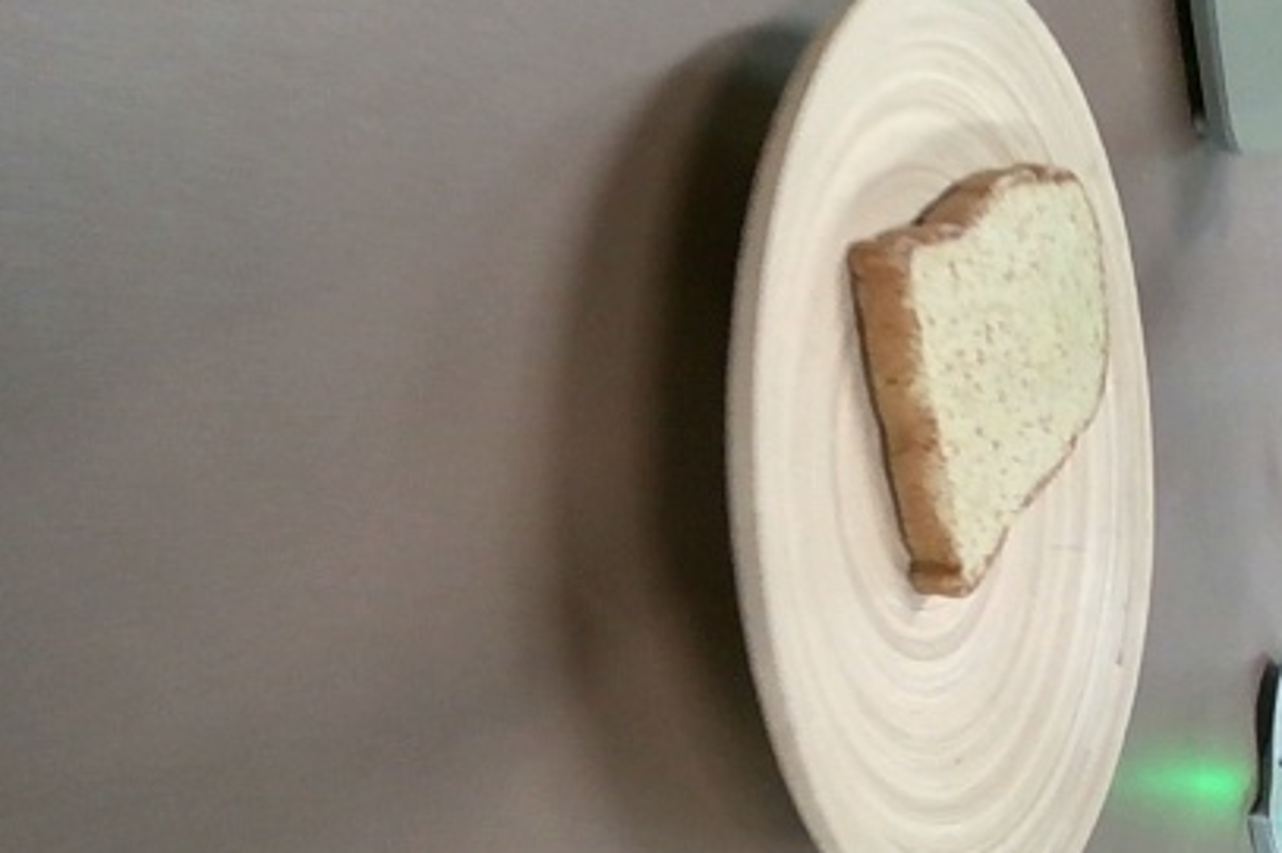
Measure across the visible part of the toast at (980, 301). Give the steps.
True size: about 11.3 cm
Edge pixels: (960, 180), (1017, 519)
Apparent size = sqrt((1017 - 960)^2 + (519 - 180)^2) = 344 px
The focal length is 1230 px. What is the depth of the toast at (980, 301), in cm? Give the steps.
Depth = focal length * true size / apparent size = 1230 * 11.3 / 344 = 40.4 cm
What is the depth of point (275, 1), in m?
0.215
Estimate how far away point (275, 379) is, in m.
0.214
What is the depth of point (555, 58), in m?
0.276
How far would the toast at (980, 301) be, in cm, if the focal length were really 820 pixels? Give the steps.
Depth = focal length * true size / apparent size = 820 * 11.3 / 344 = 26.9 cm
